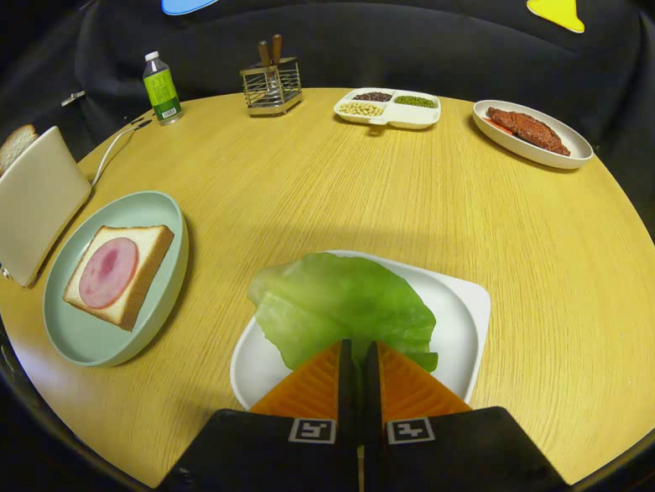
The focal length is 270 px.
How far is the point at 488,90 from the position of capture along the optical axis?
1.454ft

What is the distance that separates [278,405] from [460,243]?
18.7 centimetres

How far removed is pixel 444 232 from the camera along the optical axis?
0.699ft

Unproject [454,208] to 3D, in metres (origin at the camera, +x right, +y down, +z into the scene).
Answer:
(0.117, -0.040, 0.232)

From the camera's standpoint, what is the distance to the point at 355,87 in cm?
52.9

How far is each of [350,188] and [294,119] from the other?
239 mm

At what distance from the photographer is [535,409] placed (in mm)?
102

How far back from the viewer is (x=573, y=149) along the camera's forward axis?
266 millimetres

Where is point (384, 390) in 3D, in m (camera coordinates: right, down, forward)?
(0.020, 0.065, 0.092)

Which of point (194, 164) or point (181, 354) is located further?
point (194, 164)

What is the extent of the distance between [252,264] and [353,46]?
56.5cm

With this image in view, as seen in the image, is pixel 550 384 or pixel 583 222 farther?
pixel 583 222

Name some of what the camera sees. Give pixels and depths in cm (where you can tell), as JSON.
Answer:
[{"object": "bread", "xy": [117, 274]}, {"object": "white tray", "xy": [470, 321], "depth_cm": 14.8}, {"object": "leafy greens", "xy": [340, 304], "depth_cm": 15.4}]

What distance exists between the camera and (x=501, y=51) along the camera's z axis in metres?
0.347

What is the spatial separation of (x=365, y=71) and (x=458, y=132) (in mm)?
311

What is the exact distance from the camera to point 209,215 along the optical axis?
0.254 metres

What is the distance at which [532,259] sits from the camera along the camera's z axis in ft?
0.602

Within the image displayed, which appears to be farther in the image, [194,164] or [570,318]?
[194,164]
